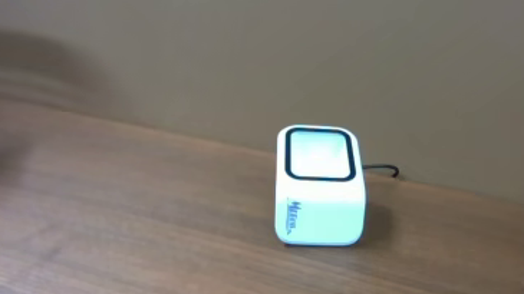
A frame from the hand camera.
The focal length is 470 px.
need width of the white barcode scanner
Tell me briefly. 3.4 in
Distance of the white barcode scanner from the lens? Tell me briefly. Somewhere near 18.1 in.
